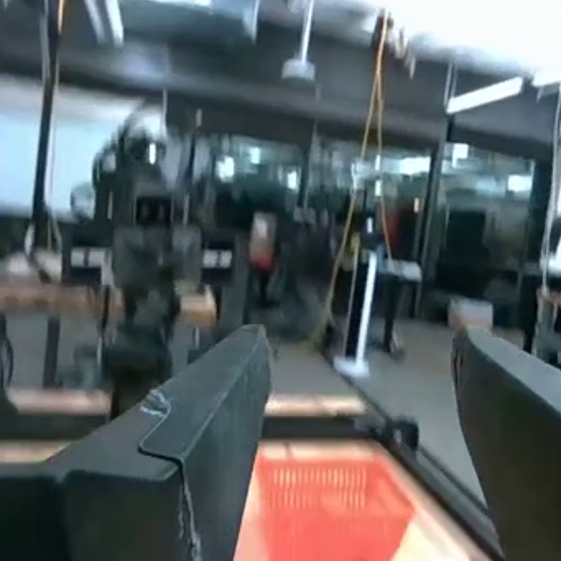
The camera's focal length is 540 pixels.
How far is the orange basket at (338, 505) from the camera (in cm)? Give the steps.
Physical size ≈ 16.0 cm
Edges: (262, 509), (412, 509)
Apparent size = 412 − 262 = 150 px
Distance = focal length × physical size / apparent size = 540 × 16.0 / 150 = 57.6 cm
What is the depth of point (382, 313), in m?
4.864
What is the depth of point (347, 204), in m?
4.632
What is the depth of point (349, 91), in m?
4.518
